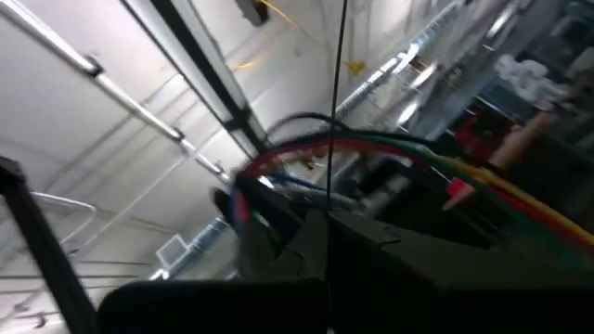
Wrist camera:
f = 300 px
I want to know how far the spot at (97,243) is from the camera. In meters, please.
~3.000 meters
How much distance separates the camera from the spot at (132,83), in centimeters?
~217.2 centimeters
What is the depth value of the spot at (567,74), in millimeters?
~2709 millimeters
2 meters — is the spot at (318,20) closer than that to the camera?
no
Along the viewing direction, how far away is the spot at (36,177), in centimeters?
~214.3 centimeters
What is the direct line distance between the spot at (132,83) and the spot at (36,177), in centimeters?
~96.2 centimeters
